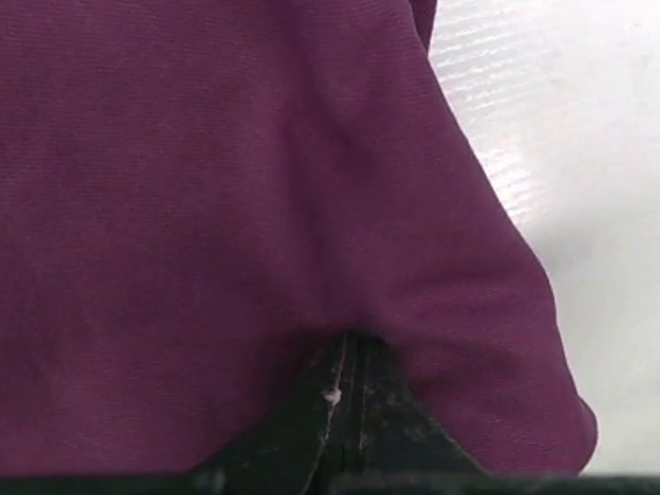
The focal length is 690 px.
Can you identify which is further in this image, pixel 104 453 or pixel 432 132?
pixel 104 453

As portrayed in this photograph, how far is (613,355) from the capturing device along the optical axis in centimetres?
21.6

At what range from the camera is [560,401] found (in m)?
0.153

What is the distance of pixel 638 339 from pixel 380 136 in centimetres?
12.8

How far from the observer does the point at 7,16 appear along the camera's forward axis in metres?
0.131

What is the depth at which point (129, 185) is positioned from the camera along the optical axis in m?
0.146

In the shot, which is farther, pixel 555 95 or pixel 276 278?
pixel 555 95

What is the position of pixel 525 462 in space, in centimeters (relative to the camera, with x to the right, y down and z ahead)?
(4.5, 4.9, 15.1)

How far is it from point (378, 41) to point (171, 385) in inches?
3.60

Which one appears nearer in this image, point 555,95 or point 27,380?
point 27,380

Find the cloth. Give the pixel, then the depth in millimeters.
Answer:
(83,107), 139 millimeters

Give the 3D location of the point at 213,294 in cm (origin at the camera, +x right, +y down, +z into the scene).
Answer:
(-2.6, 1.1, 15.7)

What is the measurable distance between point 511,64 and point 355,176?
6.6 cm

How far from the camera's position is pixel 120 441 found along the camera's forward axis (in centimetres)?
16.7

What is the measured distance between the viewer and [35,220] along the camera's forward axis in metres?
0.145

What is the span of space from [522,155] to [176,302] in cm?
10.1

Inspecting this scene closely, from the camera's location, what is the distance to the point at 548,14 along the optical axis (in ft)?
0.588

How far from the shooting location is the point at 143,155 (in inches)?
5.69
